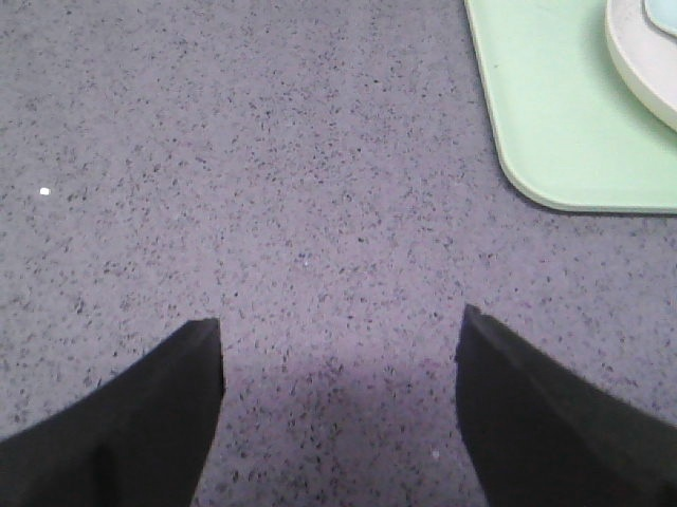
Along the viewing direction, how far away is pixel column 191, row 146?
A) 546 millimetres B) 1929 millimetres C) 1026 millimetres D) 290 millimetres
D
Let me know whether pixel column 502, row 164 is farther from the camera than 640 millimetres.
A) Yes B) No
B
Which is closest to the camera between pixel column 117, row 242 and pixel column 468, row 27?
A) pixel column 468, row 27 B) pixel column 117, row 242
B
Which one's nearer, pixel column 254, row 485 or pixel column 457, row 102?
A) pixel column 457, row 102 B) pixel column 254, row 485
B
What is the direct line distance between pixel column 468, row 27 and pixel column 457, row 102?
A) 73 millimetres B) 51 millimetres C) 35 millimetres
A
